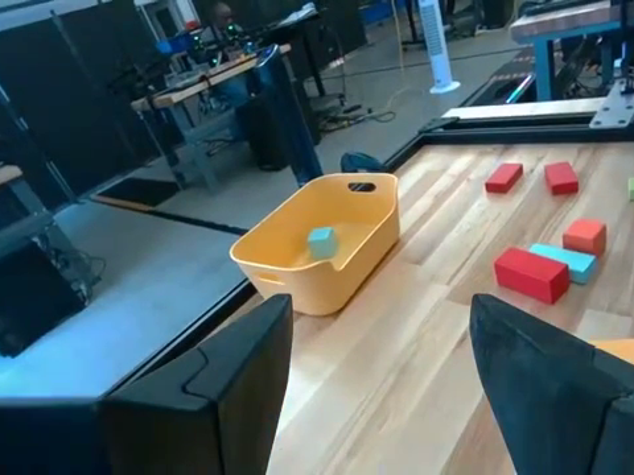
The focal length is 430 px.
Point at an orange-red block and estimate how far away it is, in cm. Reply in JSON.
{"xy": [531, 275], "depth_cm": 39.0}
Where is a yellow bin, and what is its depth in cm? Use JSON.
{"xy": [346, 202], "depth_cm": 60.8}
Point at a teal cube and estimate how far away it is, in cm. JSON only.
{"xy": [322, 236], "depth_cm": 56.0}
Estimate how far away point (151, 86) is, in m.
3.59
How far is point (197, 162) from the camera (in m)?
3.58
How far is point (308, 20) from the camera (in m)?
3.98
